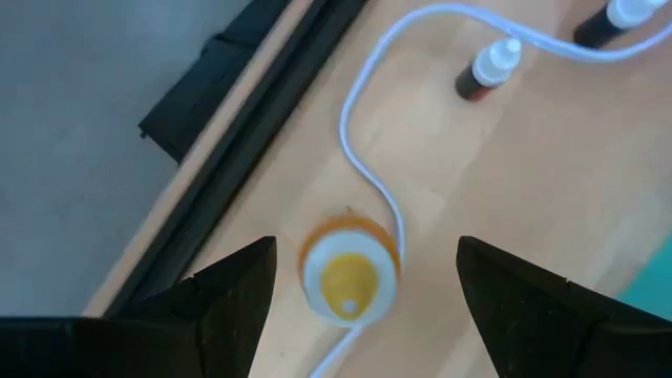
(1) How far is the small orange-capped food coloring bottle at (x=349, y=270) from where the fingertips are? Answer in a sentence.
Solution: The small orange-capped food coloring bottle at (x=349, y=270) lies roughly 22mm from the fingertips.
